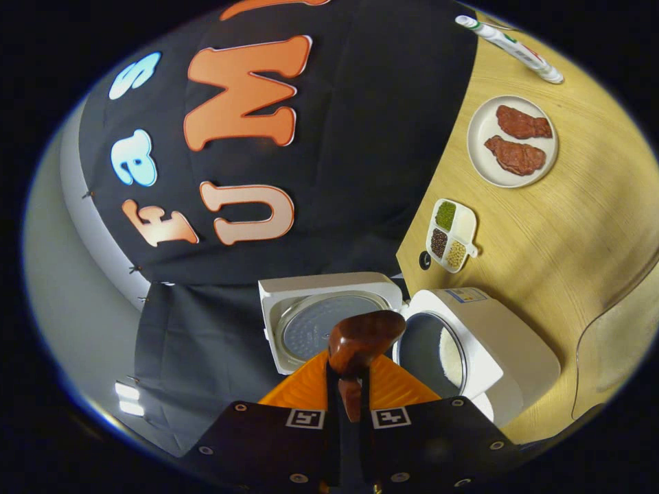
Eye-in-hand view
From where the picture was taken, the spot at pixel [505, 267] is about 31.6 centimeters away.
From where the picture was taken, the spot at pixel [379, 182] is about 63.1 centimeters away.
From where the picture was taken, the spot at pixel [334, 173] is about 59.6 centimeters away.
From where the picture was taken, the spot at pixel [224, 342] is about 96.8 centimeters away.
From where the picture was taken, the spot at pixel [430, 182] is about 63.6 centimeters away.
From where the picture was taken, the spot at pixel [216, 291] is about 91.9 centimeters away.
